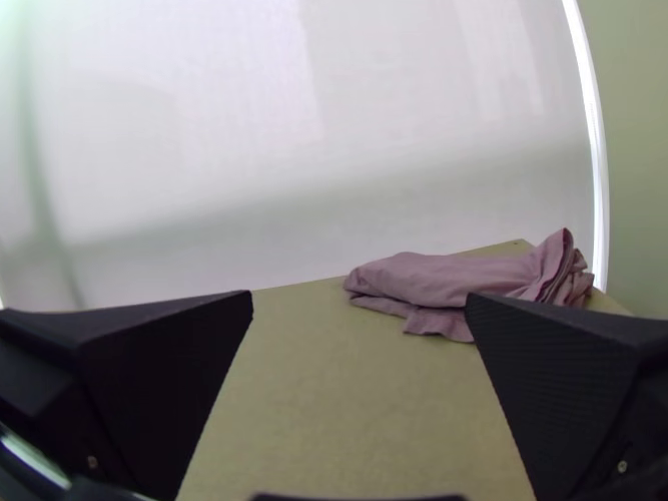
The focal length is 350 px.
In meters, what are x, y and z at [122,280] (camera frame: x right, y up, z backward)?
(-0.511, -0.084, -0.719)

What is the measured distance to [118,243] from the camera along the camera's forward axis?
0.691m

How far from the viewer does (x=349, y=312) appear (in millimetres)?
448

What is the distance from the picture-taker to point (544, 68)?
20.45 inches

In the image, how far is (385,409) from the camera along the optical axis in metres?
0.263

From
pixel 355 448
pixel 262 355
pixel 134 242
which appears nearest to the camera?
pixel 355 448

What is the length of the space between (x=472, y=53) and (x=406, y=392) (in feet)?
1.904

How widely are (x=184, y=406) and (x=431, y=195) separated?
0.604m

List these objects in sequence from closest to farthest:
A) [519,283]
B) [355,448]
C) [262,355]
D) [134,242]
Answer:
[355,448] < [519,283] < [262,355] < [134,242]

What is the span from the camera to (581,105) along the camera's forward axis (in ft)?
1.755

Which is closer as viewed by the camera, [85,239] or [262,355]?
[262,355]

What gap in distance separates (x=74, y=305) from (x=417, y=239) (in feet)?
3.037

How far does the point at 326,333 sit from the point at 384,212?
0.301 metres

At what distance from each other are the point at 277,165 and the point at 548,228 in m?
0.567

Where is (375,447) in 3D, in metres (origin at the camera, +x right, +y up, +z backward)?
(0.027, -0.147, -0.224)

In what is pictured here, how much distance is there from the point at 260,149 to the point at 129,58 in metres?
0.380

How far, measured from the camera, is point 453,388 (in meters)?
0.263

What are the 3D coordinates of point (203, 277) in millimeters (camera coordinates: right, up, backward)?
(-277, -61, -696)

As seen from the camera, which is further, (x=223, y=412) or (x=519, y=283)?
(x=519, y=283)

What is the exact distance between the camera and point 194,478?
0.699 ft

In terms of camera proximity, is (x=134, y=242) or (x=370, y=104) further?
(x=134, y=242)

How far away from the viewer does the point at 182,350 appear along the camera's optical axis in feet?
0.238

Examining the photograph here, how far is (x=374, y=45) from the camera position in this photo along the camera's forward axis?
21.08 inches
